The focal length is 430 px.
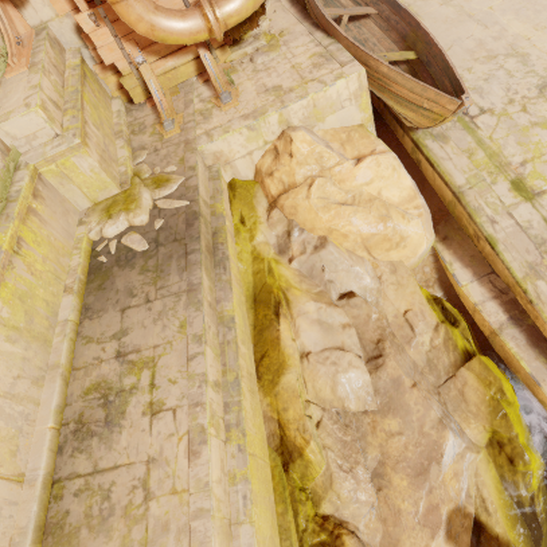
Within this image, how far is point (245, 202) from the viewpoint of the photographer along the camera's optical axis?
22.3ft

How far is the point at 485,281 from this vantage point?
6.41 m

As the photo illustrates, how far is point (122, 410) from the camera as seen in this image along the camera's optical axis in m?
4.49

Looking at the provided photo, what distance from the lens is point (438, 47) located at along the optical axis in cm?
679

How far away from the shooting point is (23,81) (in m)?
5.40

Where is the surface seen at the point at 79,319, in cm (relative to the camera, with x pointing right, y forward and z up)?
(-233, 527, -51)

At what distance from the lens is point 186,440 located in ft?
13.6

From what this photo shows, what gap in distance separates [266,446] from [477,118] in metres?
5.84

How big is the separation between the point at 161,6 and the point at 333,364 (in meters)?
5.74

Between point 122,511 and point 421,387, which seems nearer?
point 122,511

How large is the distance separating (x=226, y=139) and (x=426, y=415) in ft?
15.0

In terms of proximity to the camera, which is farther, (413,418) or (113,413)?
(413,418)

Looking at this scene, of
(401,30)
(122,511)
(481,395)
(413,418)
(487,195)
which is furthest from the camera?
(401,30)

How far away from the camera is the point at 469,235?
6768mm

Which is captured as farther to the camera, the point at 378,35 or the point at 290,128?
the point at 378,35

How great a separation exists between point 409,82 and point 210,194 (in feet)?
11.2

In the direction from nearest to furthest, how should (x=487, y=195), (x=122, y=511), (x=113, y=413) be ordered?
(x=122, y=511) → (x=113, y=413) → (x=487, y=195)

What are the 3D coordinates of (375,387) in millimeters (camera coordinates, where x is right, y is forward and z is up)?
(1258, 5604, -1361)

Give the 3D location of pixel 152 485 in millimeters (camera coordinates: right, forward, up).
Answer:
(-1057, 4047, -1803)

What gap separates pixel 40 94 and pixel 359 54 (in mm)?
4687

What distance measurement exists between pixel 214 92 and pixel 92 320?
423 centimetres

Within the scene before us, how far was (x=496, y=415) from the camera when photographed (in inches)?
226

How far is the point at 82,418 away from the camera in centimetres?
459
